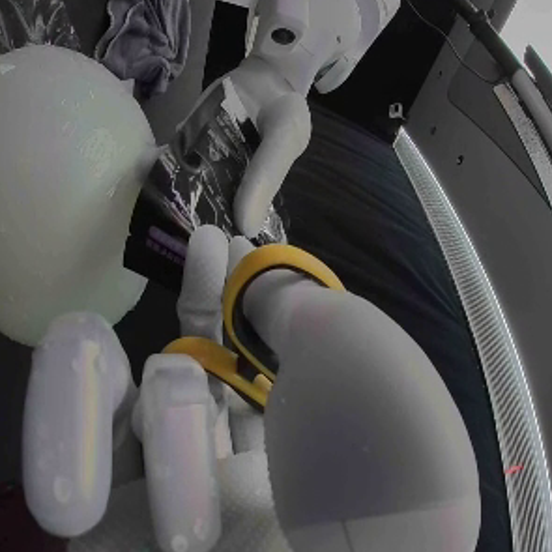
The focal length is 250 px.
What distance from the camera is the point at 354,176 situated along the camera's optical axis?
162.5 centimetres

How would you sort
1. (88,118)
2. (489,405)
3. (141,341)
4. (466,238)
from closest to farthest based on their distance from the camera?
1. (88,118)
2. (141,341)
3. (489,405)
4. (466,238)

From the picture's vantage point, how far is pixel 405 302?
1138 millimetres

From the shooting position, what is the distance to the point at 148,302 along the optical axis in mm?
663

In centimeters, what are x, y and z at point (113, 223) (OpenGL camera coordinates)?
(-8.5, 2.5, -11.8)

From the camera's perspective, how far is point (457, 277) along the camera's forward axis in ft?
4.76

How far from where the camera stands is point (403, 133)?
235.4 cm

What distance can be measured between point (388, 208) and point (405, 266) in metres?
0.43

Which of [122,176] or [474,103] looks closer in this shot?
[122,176]

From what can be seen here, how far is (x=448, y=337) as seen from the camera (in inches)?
45.19

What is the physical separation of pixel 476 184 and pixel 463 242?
35.7cm

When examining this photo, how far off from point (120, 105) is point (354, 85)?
8.803 feet

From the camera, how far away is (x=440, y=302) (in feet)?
4.21

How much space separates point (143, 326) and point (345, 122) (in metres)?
2.33

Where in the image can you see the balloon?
(38, 184)

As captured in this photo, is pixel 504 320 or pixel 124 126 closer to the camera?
pixel 124 126

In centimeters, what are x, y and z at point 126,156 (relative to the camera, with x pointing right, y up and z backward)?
(-8.0, 5.5, -12.0)

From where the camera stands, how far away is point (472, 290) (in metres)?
1.32
